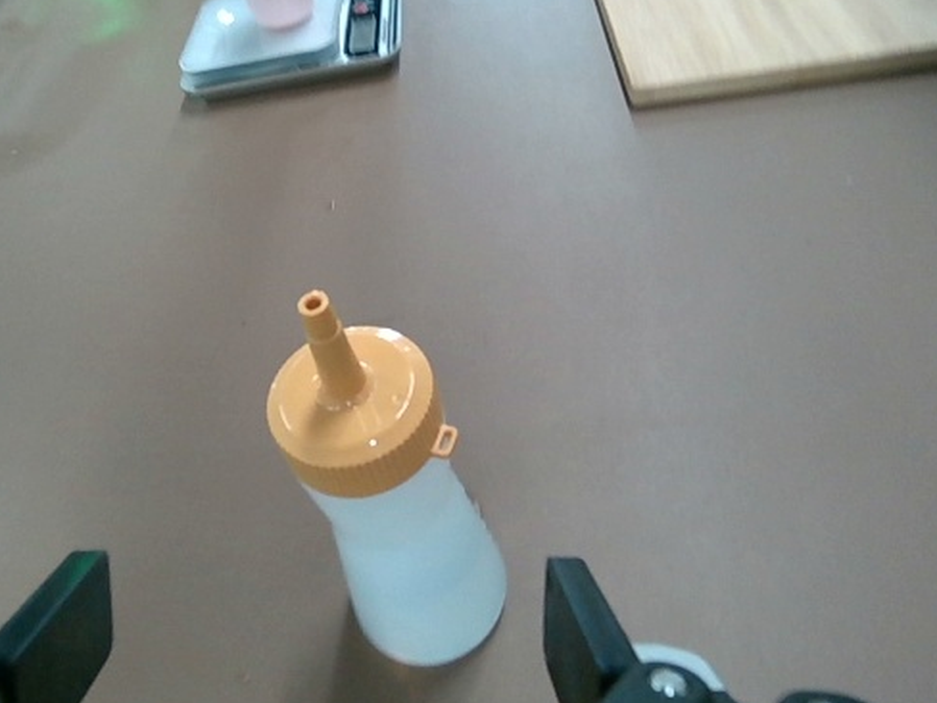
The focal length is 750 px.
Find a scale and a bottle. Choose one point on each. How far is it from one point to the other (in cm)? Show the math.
Scale: pixel (235, 56), depth ~ 65.2 cm
Bottle: pixel (354, 408), depth ~ 22.1 cm
Difference in the image plane ~ 27.5 cm
Depth difference = 65.2 - 22.1 = 43.1 cm
Straight-line distance = sqrt(difference in the image plane**2 + depth difference**2) = sqrt(27.5**2 + 43.1**2) = 51.1 cm
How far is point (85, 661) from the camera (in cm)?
13.7
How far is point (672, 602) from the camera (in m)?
0.32
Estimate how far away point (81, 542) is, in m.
0.40
